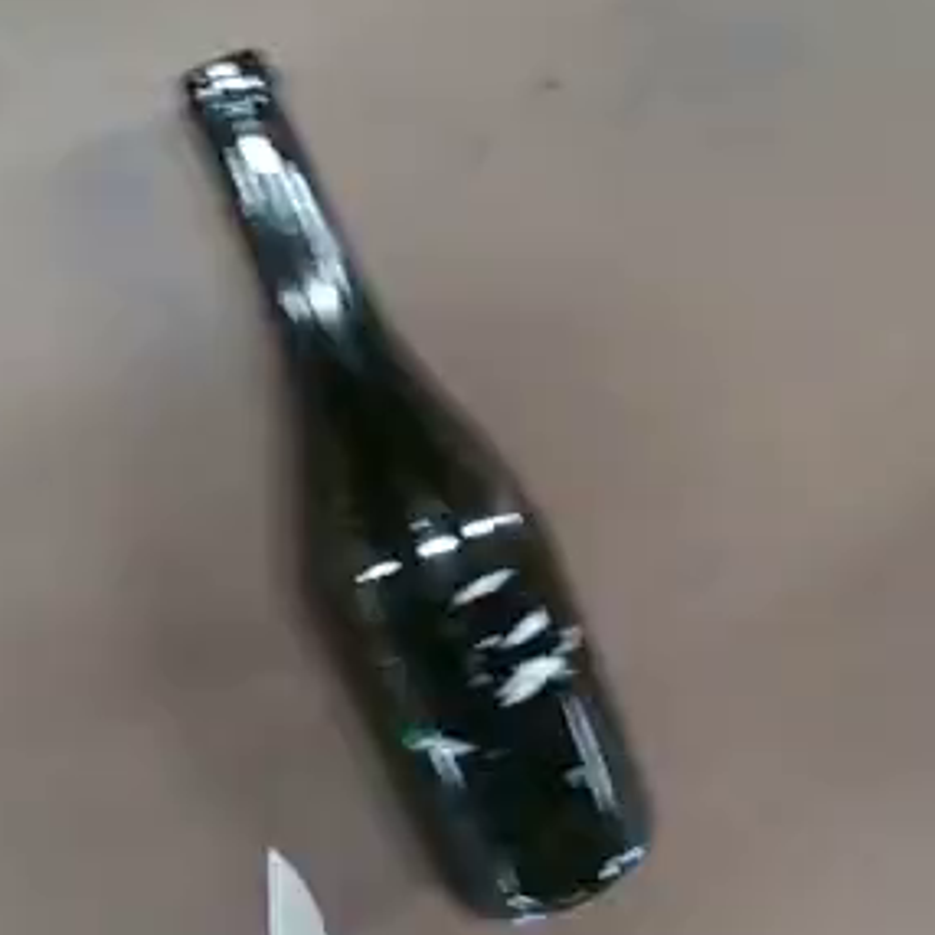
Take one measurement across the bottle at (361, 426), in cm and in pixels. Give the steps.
Actual size ≈ 29.1 cm
Edge pixels: (198, 71), (580, 899)
Size in the image = √((580 - 198)² + (899 - 71)²) = 912 px
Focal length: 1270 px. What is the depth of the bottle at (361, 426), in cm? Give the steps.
Distance from the camera = focal length × actual size / size in the image = 1270 × 29.1 / 912 = 40.5 cm
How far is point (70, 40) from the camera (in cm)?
39.8
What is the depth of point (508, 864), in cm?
43.1
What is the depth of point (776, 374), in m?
0.495
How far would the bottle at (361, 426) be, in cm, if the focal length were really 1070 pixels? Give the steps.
Distance from the camera = focal length × actual size / size in the image = 1070 × 29.1 / 912 = 34.1 cm
